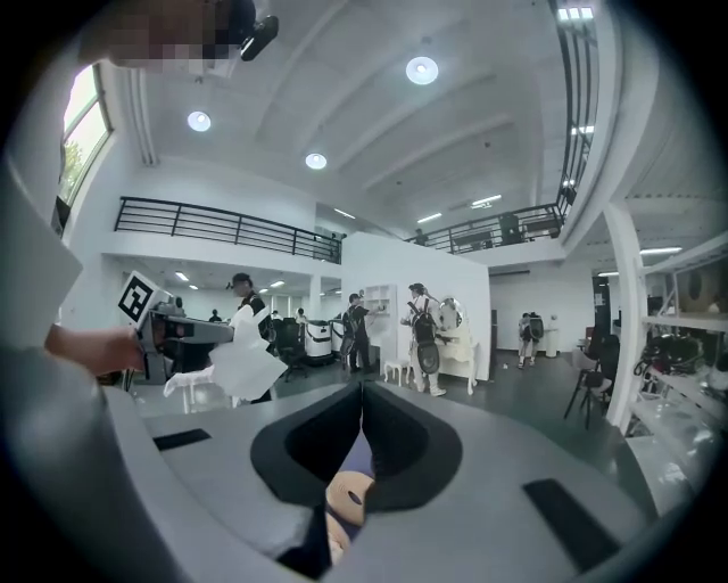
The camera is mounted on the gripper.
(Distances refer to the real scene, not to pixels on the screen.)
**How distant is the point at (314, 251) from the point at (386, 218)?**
3.88 m or so.

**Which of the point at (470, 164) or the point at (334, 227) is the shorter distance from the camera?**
The point at (470, 164) sits closer.

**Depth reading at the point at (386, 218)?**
About 6.98 m.

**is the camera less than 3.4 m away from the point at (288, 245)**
no

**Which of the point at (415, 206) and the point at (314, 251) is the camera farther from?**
The point at (415, 206) is the farther one.

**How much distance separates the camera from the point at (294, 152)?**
Close to 4.06 m.

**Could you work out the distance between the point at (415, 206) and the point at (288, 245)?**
approx 5.62 m

